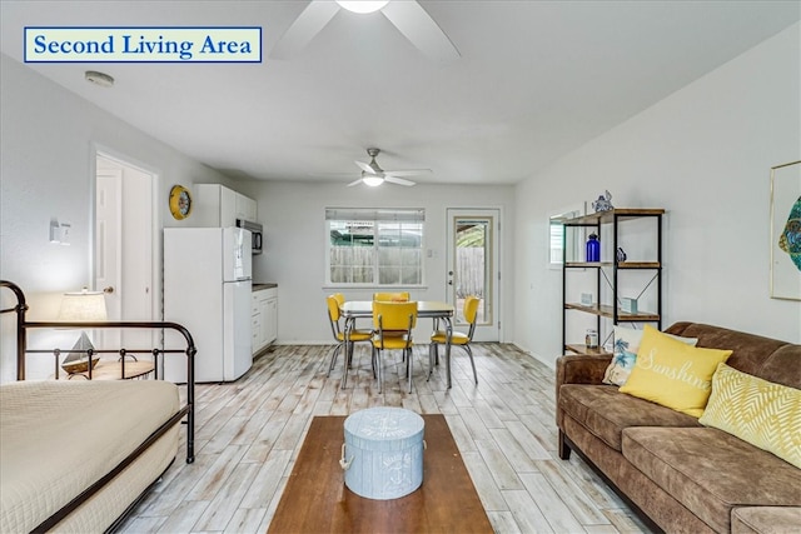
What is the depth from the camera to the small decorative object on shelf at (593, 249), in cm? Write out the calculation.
Edge pixels: (593, 233), (593, 262)
Physical size across the view ≈ 24.9 cm
Size in pixels = 262 − 233 = 29 px
Focal length ≈ 400 px
Distance = focal length × physical size ÷ size in pixels = 400 × 24.9 ÷ 29 = 343.4 cm
